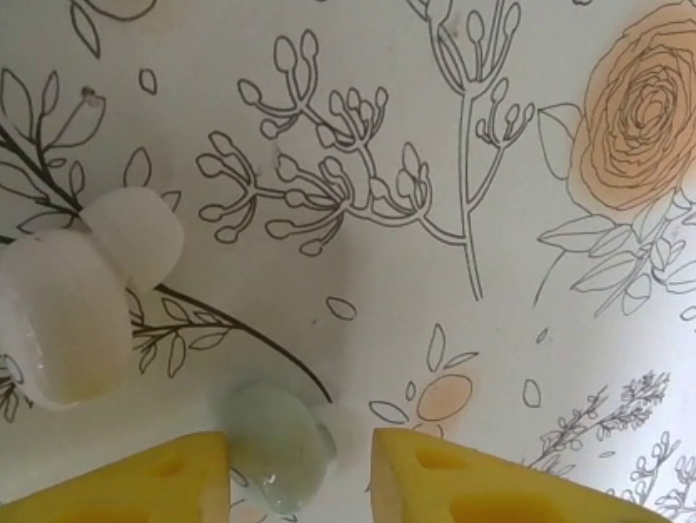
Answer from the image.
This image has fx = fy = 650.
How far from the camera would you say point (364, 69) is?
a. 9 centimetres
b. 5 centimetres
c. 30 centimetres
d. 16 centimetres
a.
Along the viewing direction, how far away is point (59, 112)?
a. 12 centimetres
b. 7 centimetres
b.
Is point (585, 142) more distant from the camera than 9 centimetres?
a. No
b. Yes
b.
